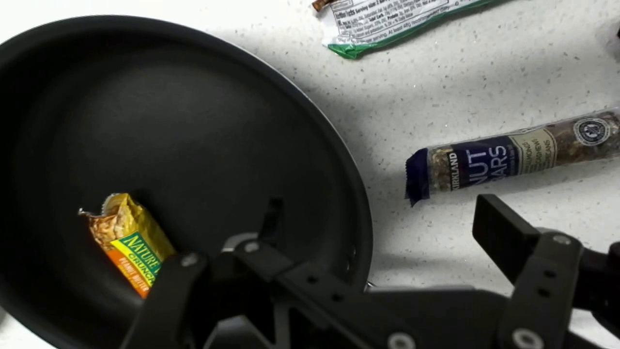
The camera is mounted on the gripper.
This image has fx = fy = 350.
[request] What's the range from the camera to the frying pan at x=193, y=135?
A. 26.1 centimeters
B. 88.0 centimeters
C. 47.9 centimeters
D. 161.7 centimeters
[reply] A
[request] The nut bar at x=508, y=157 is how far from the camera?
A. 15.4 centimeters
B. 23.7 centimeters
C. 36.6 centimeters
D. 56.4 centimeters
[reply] B
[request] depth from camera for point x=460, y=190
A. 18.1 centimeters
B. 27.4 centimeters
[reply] B
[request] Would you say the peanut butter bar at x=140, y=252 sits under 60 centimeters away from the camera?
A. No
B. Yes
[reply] B
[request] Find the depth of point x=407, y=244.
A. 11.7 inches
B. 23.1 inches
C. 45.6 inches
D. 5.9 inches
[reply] A
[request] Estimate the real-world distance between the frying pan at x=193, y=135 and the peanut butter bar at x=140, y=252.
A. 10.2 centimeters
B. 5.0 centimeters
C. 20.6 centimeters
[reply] A
